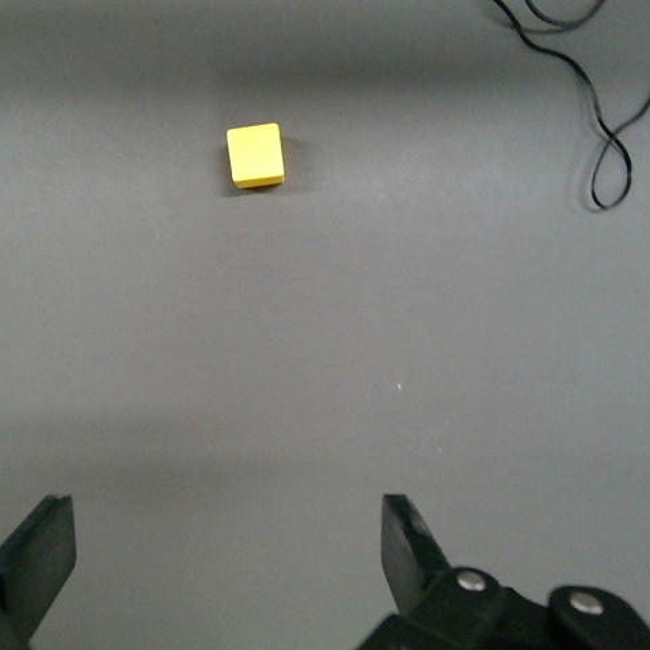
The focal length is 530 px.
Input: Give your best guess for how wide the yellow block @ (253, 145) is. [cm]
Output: 5.1 centimeters
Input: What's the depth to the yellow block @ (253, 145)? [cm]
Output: 50.7 centimeters
